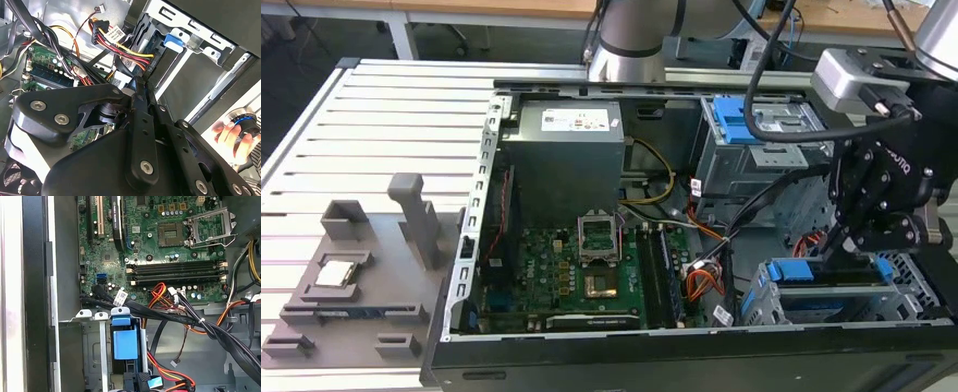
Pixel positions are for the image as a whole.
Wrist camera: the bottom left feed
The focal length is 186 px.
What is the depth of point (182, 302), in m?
0.258
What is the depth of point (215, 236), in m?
0.302
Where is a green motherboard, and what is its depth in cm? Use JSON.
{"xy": [162, 242], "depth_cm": 31.1}
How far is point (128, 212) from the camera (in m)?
0.319
